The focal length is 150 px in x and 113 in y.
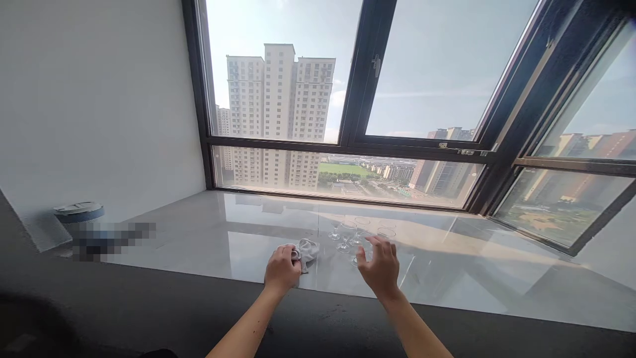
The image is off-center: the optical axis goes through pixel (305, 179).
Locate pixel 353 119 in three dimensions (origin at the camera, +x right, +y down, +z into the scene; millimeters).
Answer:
(261, -431, 835)

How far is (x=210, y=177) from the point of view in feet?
3.573

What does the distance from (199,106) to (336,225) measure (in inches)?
44.07

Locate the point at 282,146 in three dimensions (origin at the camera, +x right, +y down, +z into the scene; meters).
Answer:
(-0.161, -0.315, 1.109)

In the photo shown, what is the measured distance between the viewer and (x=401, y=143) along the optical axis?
3.299ft

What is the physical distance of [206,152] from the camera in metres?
1.007

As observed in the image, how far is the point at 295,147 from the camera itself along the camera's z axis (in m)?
1.094

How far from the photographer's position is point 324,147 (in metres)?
1.023

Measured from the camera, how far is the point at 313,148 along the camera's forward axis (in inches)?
42.15

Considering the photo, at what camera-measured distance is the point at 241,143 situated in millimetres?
1078

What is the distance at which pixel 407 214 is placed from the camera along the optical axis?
2.888 ft

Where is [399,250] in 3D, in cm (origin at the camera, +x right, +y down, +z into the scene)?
(34.8, 34.5, 56.7)

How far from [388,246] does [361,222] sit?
19.0 cm

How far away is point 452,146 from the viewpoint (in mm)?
890
